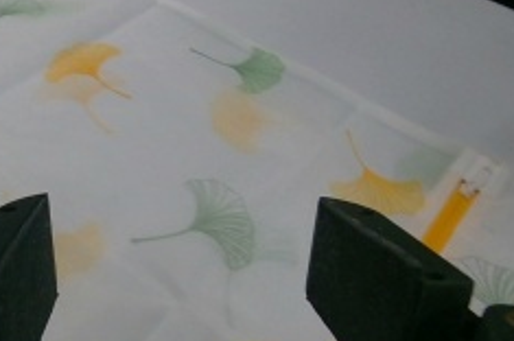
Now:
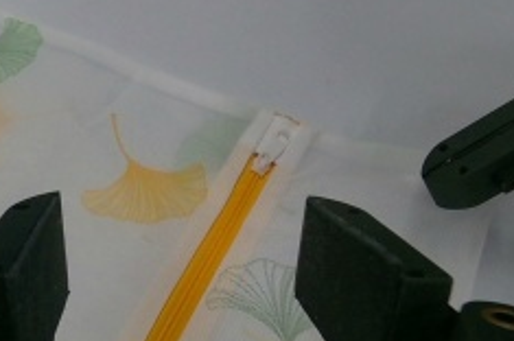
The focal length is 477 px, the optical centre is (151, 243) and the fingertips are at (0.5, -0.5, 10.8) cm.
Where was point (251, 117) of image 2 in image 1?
[457, 153]
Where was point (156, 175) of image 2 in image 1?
[384, 182]
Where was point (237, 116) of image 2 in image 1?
[442, 151]
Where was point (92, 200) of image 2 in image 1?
[340, 189]
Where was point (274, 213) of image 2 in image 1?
[479, 228]
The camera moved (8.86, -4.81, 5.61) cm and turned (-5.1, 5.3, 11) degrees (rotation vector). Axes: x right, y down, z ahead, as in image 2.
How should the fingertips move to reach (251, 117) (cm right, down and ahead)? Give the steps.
Match in image 1: (457, 153)
Lens distortion: small
Without the rotation = (457, 153) rotated by (5.1, -5.3, -11) degrees = (379, 63)
Shift in x = 379 − 251 = 128 px
Pixels from centre = 379 − 151 = 228 px
Depth = (focal length × move right − pixels from centre × move ahead) ÷ shift = (477 × 8.86 − 228 × 5.61) ÷ 128 = (4226.22 − 1279.08) ÷ 128 = 2947.14 ÷ 128 = 23.0 cm
Right of the camera = (x − centre x) × depth ÷ focal length = (251 − 151) × 23.0 ÷ 477 = 4.8 cm
Down from the camera = (y − centre y) × depth ÷ focal length = (117 − 243) × 23.0 ÷ 477 = -6.1 cm
From the fingertips = (right, down, depth) − fingertips = (4.8, -6.1, 23.0) − (0.5, -0.5, 10.8) = (4.3, -5.6, 12.2) cm
Between the fingers? no
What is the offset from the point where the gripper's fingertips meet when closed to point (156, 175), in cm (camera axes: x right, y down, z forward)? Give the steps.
Match in image 1: (384, 182)
Lens distortion: small
Without the rotation = (384, 182) rotated by (5.1, -5.3, -11) degrees = (316, 103)
Shift in x = 316 − 156 = 160 px
Pixels from centre = 316 − 151 = 165 px
Depth = (focal length × move right − pixels from centre × move ahead) ÷ shift = (477 × 8.86 − 165 × 5.61) ÷ 160 = (4226.22 − 925.65) ÷ 160 = 3300.57 ÷ 160 = 20.6 cm
Right of the camera = (x − centre x) × depth ÷ focal length = (156 − 151) × 20.6 ÷ 477 = 0.2 cm
Down from the camera = (y − centre y) × depth ÷ focal length = (175 − 243) × 20.6 ÷ 477 = -2.9 cm
From the fingertips = (right, down, depth) − fingertips = (0.2, -2.9, 20.6) − (0.5, -0.5, 10.8) = (-0.3, -2.4, 9.8) cm
Between the fingers? no
